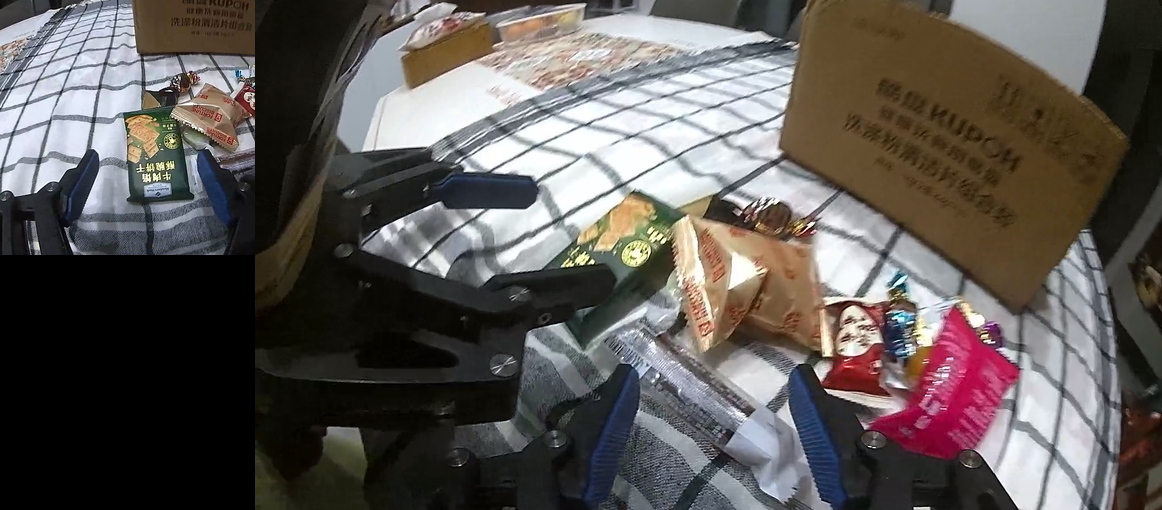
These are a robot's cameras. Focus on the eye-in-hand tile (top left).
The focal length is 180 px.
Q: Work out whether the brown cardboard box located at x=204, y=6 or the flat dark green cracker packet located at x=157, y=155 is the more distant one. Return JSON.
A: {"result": "brown cardboard box"}
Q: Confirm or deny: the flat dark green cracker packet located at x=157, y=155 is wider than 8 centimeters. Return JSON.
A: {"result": false}
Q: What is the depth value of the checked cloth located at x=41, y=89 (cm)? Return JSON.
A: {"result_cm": 23.1}
